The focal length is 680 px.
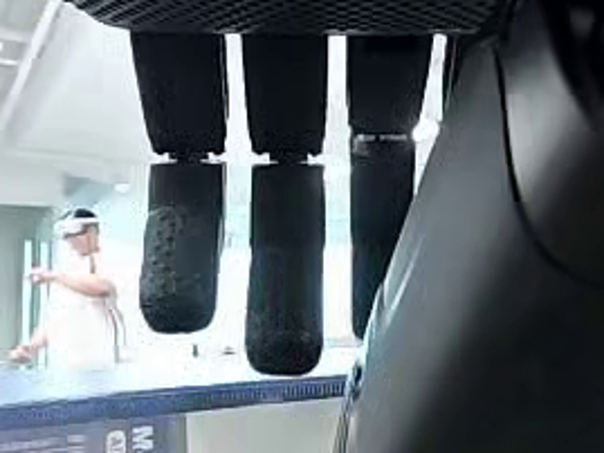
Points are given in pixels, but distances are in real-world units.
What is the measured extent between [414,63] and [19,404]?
0.11 m

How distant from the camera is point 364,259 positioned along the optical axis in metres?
0.14

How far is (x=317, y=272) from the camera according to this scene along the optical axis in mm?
158

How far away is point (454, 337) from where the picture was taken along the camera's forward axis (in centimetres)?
7.2

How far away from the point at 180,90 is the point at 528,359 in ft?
0.31

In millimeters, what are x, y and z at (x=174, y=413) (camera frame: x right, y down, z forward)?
(-30, 43, 169)

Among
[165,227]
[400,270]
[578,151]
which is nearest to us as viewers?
[578,151]

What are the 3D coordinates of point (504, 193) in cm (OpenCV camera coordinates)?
(1.9, -0.3, 6.2)

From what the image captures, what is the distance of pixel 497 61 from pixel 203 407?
0.428ft

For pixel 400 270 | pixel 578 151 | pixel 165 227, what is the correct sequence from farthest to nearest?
pixel 165 227, pixel 400 270, pixel 578 151

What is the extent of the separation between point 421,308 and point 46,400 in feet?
0.37

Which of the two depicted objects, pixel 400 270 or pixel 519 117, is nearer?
pixel 519 117

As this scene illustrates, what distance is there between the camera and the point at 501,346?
0.07 metres

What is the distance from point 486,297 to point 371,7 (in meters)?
0.04

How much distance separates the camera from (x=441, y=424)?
0.08 metres

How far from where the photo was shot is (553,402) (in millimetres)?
70

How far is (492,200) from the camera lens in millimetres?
63

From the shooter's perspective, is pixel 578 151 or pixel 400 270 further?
pixel 400 270

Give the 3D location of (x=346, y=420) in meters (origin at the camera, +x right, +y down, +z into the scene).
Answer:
(0.008, 0.032, 0.118)

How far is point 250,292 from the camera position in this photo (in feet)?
0.53

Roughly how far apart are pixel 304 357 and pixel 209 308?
0.03m

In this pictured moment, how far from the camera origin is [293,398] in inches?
7.25

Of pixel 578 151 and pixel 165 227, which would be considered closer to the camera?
pixel 578 151
